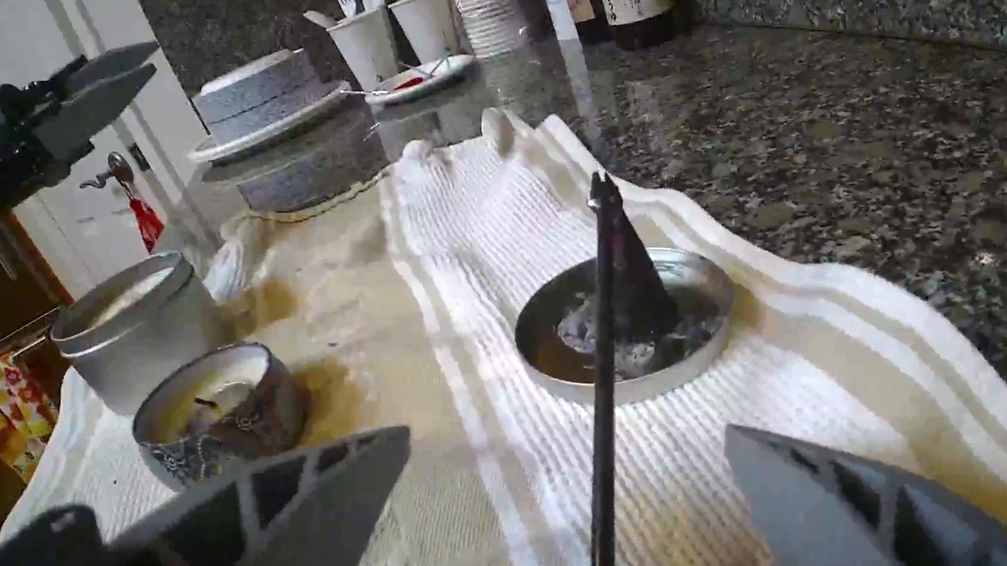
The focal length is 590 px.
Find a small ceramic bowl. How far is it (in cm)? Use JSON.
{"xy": [188, 441], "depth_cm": 18.7}
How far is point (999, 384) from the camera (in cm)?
14.1
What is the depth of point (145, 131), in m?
1.022
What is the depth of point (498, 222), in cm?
32.7
